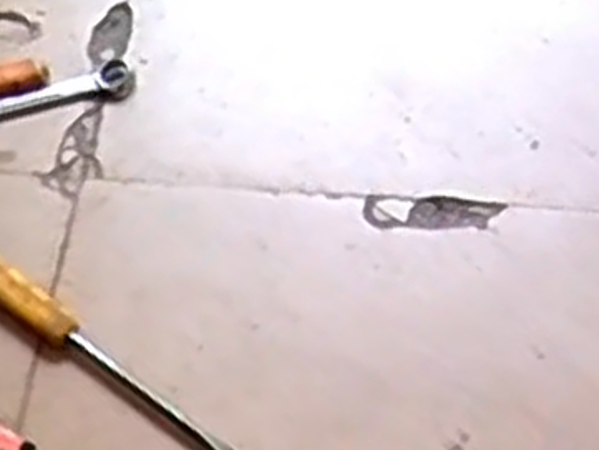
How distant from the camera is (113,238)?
920mm

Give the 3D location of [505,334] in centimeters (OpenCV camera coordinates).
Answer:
(14.7, 7.9, 86.3)

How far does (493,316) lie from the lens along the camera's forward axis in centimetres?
86.7

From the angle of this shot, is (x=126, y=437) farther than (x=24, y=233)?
No

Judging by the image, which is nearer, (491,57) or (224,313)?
(224,313)

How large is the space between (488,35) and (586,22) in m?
0.09

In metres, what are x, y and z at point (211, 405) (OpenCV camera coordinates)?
(-0.059, 0.123, 0.845)

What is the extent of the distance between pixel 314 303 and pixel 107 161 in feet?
0.69

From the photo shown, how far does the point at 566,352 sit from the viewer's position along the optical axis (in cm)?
85.5

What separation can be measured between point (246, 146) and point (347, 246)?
11.6 centimetres

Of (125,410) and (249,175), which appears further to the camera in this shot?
(249,175)

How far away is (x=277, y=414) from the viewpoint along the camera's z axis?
839 mm

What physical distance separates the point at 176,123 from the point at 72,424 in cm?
25.5

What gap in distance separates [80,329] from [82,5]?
315 mm

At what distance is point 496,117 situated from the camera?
0.96 metres

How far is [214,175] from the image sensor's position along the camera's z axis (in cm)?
94.9

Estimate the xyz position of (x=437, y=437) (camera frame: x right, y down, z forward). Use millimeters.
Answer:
(93, 144, 823)

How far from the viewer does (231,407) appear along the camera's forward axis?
84.3cm

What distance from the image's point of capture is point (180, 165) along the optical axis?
0.95 m

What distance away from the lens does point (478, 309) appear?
87.1 cm

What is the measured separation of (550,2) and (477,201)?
0.655 ft
